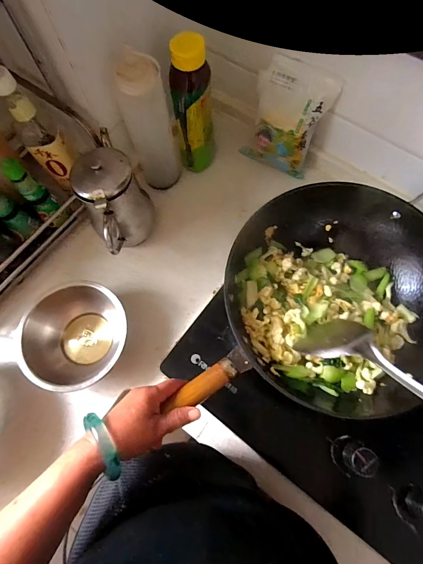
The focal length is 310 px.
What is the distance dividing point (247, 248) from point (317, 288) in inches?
4.96

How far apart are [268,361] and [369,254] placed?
0.839ft

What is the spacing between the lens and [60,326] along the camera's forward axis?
0.565m

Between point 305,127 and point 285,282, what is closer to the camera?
point 285,282

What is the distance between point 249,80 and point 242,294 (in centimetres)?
52.2

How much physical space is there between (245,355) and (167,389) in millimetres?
110

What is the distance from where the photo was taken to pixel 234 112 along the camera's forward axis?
74.4 centimetres

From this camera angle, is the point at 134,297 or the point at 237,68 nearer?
the point at 134,297

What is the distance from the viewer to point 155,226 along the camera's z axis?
650 mm

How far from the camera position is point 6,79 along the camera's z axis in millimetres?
441

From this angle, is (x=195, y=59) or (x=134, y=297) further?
(x=134, y=297)

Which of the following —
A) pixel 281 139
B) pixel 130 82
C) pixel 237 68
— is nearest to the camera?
pixel 130 82

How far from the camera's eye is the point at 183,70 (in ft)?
1.610

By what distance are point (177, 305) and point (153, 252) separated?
0.123 m

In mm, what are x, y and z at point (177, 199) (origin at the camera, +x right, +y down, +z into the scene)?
(-72, -177, 670)

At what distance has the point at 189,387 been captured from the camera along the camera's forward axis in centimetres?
38.9

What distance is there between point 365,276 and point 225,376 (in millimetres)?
298

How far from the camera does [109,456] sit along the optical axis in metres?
0.319

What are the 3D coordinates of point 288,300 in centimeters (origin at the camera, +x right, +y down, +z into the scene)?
(12.0, 2.9, 49.2)

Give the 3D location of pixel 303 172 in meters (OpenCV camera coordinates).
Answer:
(0.194, -0.231, 0.661)

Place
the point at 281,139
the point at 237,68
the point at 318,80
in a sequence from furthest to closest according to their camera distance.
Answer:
1. the point at 237,68
2. the point at 281,139
3. the point at 318,80

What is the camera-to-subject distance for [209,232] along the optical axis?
63.7 centimetres

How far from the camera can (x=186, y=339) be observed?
1.819ft
